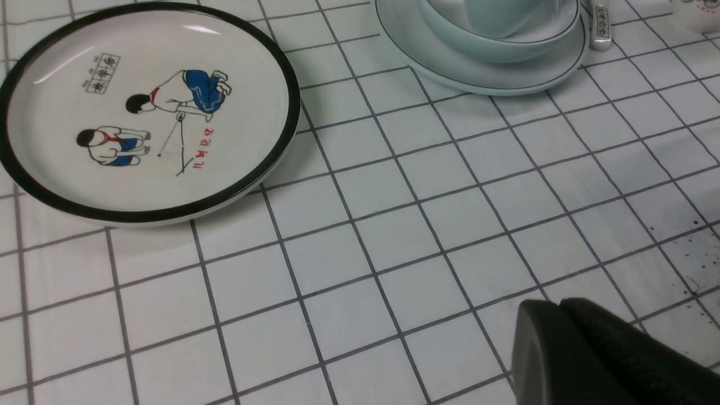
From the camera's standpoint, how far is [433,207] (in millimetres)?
342

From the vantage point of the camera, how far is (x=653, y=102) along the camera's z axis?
419 millimetres

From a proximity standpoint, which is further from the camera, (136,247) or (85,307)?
(136,247)

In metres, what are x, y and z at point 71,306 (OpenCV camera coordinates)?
(-0.161, 0.054, 0.282)

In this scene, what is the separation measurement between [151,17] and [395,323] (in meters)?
0.285

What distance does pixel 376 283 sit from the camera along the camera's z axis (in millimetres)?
309

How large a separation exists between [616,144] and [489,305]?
0.178 meters

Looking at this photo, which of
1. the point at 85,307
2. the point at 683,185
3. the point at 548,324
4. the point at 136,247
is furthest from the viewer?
the point at 683,185

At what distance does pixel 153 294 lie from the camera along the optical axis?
0.953 feet

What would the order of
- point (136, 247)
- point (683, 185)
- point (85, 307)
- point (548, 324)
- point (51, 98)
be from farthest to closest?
1. point (683, 185)
2. point (51, 98)
3. point (136, 247)
4. point (85, 307)
5. point (548, 324)

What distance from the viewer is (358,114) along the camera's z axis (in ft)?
1.236

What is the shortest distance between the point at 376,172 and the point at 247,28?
146 mm

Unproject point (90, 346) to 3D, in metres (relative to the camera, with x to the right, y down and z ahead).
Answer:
(-0.145, 0.074, 0.272)

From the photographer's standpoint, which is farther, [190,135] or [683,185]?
[683,185]

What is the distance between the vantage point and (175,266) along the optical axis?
0.300m

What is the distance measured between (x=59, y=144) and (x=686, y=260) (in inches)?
16.49

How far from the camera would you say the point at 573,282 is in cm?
32.5

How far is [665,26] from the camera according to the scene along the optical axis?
1.551 feet

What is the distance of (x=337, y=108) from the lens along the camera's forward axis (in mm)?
377

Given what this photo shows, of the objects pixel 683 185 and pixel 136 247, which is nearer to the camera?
pixel 136 247

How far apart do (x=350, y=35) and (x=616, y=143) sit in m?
0.226

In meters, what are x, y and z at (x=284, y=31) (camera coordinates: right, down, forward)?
(-0.062, -0.143, 0.412)

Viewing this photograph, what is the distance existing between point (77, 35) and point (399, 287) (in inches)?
11.27
